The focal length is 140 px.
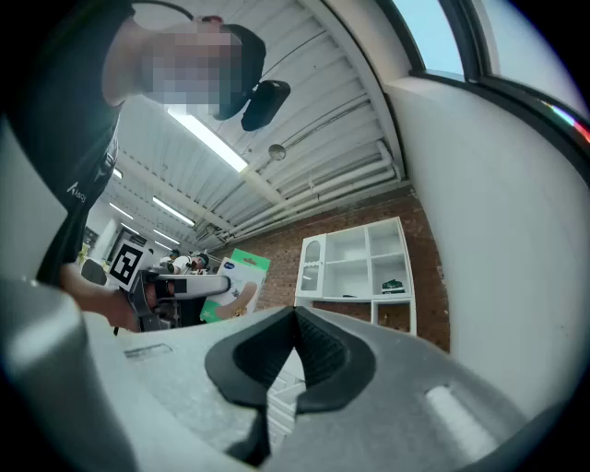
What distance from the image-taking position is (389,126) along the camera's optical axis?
1092 millimetres

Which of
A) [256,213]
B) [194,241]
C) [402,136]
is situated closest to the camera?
[402,136]

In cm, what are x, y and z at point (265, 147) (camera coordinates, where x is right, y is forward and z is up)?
(-42.9, 180.8, 126.3)

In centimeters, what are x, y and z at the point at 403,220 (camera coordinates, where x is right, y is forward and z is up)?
(119.8, 132.4, 15.9)

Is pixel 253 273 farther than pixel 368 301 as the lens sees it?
No

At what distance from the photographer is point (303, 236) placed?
88.74 inches

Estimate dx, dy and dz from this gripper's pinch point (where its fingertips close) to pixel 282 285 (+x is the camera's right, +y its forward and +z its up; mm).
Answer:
(-187, 1899, -697)

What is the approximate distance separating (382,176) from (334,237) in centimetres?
92.5

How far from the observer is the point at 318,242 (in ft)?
5.006

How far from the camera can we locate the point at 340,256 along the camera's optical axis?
1551 mm

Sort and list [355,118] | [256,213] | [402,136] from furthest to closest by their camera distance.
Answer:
[256,213]
[355,118]
[402,136]

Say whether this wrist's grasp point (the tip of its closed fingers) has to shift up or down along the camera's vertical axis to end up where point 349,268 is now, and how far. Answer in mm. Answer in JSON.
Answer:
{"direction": "down", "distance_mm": 291}

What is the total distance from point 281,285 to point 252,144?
2.127 meters

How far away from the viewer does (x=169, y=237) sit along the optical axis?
16.595ft

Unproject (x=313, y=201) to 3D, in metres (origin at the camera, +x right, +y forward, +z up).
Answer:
(0.268, 2.001, 0.493)

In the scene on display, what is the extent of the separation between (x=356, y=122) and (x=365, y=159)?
55.7 centimetres

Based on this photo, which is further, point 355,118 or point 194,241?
point 194,241

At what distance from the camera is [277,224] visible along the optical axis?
269.1cm

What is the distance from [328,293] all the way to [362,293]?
1.069ft

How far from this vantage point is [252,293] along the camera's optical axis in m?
0.200

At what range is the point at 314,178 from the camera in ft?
6.991

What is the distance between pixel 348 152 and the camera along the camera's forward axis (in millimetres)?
1682

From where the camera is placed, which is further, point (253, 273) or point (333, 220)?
point (333, 220)

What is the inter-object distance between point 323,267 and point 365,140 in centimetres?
166.6

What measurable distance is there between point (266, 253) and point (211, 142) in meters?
2.041

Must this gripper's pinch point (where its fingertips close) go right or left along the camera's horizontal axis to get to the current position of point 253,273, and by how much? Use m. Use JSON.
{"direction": "left", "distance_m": 0.060}

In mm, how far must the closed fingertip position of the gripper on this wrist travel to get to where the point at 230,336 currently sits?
57
